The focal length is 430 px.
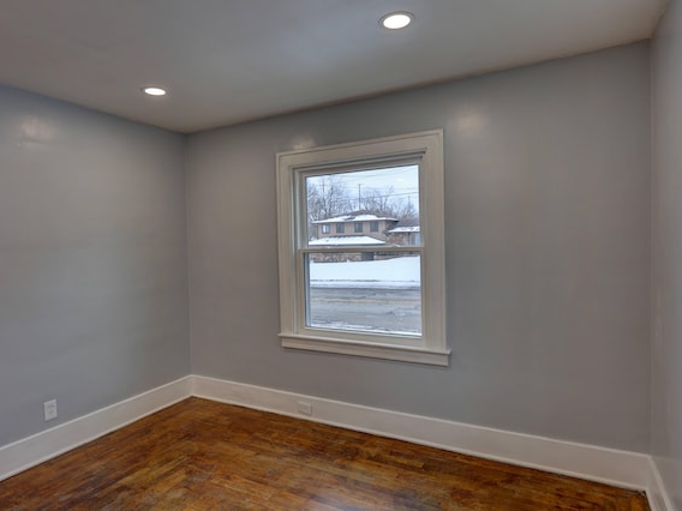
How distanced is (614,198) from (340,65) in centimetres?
176

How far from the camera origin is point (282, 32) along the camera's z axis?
2.16 meters

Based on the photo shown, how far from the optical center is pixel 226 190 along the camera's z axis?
381cm

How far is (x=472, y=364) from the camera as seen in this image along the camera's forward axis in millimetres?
2888

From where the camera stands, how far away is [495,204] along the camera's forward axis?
9.12ft

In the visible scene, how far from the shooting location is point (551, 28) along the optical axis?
2211 millimetres

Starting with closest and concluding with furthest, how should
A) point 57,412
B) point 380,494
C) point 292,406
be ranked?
point 380,494
point 57,412
point 292,406

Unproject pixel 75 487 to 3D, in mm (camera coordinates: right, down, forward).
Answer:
(-1590, 1388, 2517)

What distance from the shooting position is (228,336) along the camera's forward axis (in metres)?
3.86

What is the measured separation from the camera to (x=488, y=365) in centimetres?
284

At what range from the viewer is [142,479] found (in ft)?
8.54

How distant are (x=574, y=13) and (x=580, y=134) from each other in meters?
0.71

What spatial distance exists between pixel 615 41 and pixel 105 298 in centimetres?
377

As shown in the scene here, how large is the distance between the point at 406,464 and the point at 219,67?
8.91ft

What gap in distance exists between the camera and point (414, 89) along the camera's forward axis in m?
2.99

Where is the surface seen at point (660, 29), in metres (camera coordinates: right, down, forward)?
(1.56, -1.11, 2.15)

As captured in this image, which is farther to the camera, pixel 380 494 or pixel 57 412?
pixel 57 412

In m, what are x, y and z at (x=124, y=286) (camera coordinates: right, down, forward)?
(-1.77, 0.25, 3.45)

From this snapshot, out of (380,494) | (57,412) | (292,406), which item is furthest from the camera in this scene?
(292,406)

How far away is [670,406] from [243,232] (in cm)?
307

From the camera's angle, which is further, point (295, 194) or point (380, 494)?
point (295, 194)

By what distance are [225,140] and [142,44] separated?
5.24 ft

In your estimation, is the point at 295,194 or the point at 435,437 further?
the point at 295,194
